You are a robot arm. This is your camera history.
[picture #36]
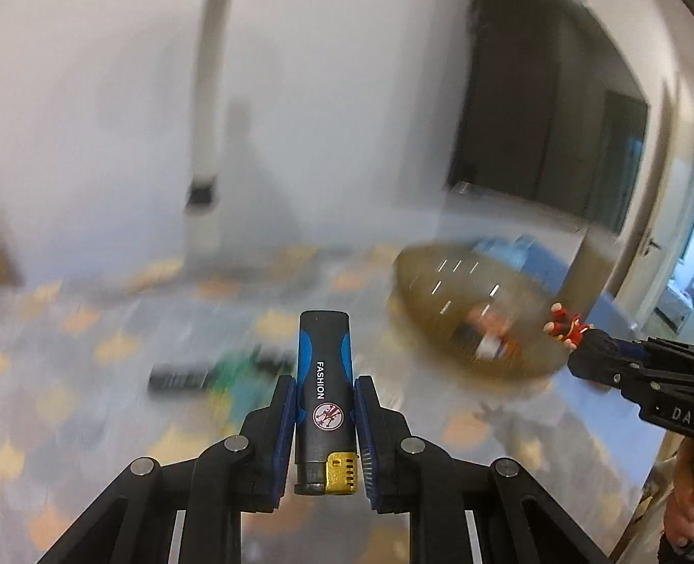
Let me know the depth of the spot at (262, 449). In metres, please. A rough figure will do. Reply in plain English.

The image puts the spot at (262, 449) at a depth of 0.07 m.

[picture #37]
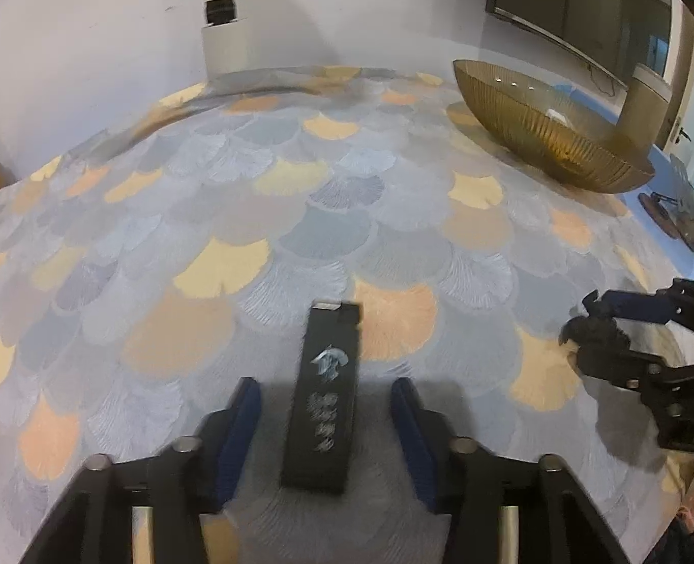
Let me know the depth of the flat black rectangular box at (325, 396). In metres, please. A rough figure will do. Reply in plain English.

The range from the camera to the flat black rectangular box at (325, 396) is 0.11 m.

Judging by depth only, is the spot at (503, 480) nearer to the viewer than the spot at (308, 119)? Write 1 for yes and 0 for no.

1

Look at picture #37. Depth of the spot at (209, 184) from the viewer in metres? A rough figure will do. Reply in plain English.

Looking through the camera, the spot at (209, 184) is about 0.21 m away.

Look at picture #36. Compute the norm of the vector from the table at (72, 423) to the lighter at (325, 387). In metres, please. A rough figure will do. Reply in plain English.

The real-world distance between the table at (72, 423) and the lighter at (325, 387) is approximately 0.25 m.

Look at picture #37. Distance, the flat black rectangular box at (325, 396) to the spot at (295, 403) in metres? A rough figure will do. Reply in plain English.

A string stretched from the flat black rectangular box at (325, 396) to the spot at (295, 403) would measure 0.01 m.

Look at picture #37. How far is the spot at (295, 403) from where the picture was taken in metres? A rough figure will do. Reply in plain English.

The spot at (295, 403) appears at a camera distance of 0.11 m.

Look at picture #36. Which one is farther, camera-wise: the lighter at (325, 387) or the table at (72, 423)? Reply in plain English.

Comparing the table at (72, 423) and the lighter at (325, 387), the more distant object is the table.

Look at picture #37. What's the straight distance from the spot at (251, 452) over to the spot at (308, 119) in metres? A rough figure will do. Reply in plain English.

As the crow flies, the spot at (251, 452) to the spot at (308, 119) is 0.27 m.

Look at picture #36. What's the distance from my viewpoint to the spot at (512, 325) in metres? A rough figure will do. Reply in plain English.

From the lens, the spot at (512, 325) is about 0.42 m away.

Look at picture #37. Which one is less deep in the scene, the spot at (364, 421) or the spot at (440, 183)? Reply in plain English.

Of the spot at (364, 421) and the spot at (440, 183), the camera is closer to the spot at (364, 421).

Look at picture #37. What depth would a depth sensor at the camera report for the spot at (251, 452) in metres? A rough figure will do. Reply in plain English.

Along the camera's viewing axis, the spot at (251, 452) is 0.10 m out.

